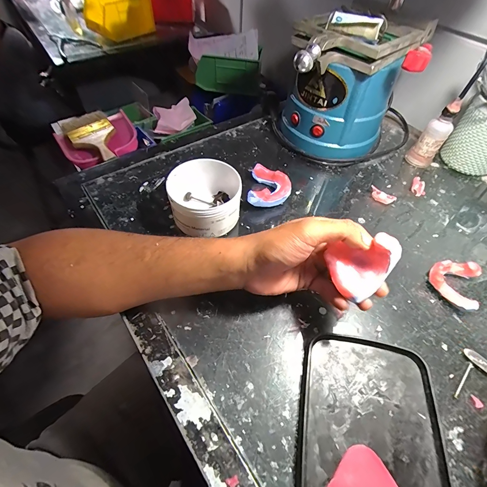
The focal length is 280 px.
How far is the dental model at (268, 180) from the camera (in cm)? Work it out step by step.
Edge pixels: (247, 193), (291, 192)
Actual size ≈ 6.5 cm
Size in pixels = √((291 - 247)² + (193 - 192)²) = 44 px
Distance from the camera = focal length · actual size / size in pixels = 280 · 6.5 / 44 = 41.4 cm
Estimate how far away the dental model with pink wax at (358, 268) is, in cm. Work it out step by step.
Edge pixels: (323, 255), (401, 255)
Actual size ≈ 7.0 cm
Size in pixels = 401 - 323 = 78 px
Distance from the camera = focal length · actual size / size in pixels = 280 · 7.0 / 78 = 25.1 cm
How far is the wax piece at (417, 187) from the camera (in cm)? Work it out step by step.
Edge pixels: (417, 176), (417, 196)
Actual size ≈ 3.3 cm
Size in pixels = 196 - 176 = 20 px
Distance from the camera = focal length · actual size / size in pixels = 280 · 3.3 / 20 = 46.2 cm
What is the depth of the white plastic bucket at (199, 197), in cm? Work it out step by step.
Edge pixels: (204, 158), (204, 237)
Actual size ≈ 10.5 cm
Size in pixels = 237 - 158 = 79 px
Distance from the camera = focal length · actual size / size in pixels = 280 · 10.5 / 79 = 37.2 cm
